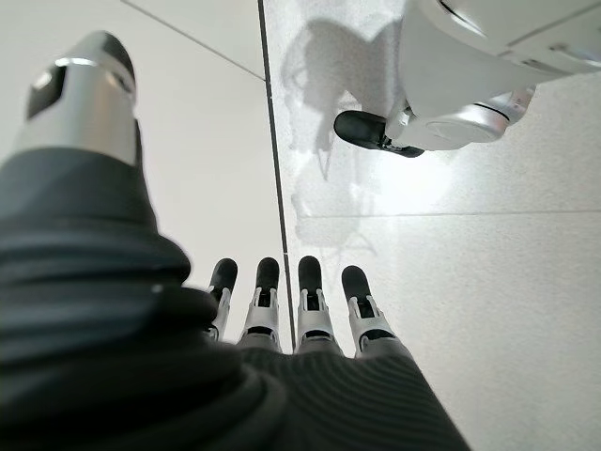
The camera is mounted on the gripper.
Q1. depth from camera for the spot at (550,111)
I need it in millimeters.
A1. It's 531 mm away.

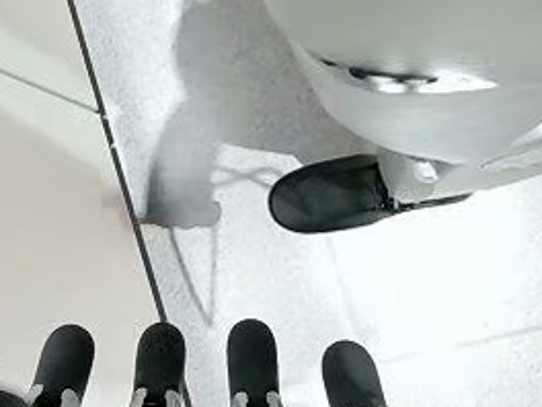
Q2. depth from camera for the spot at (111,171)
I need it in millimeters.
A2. It's 532 mm away.

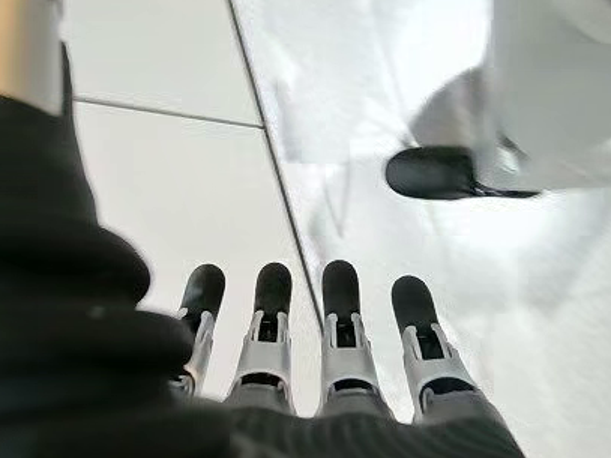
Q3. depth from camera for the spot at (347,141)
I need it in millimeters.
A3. It's 584 mm away.

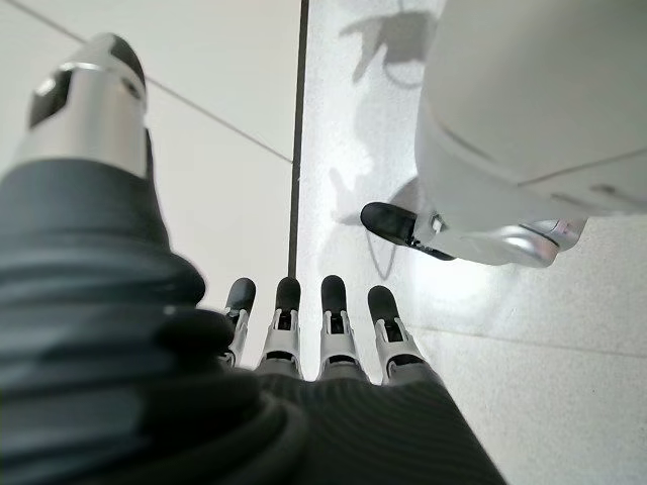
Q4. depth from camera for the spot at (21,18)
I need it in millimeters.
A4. It's 196 mm away.

